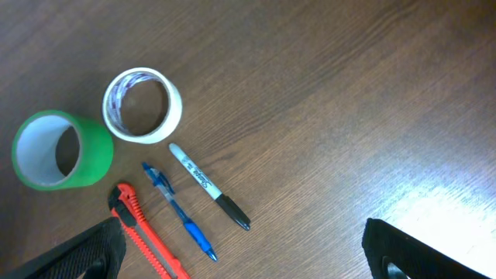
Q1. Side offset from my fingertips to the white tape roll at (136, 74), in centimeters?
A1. left: 13.6

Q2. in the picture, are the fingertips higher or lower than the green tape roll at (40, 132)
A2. lower

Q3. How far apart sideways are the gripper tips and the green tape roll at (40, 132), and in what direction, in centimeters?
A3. left: 24.5

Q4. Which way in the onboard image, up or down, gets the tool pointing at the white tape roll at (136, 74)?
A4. up

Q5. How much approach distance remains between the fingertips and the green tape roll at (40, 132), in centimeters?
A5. 19.9

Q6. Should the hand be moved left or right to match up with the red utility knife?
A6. left

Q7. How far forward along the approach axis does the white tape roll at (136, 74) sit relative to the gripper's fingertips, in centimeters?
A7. 24.0

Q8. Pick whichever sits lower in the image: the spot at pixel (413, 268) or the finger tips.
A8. the spot at pixel (413, 268)

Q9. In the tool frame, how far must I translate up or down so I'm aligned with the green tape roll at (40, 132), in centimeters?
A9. down: 4.5

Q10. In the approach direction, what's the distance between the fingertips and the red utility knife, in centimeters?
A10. 16.6

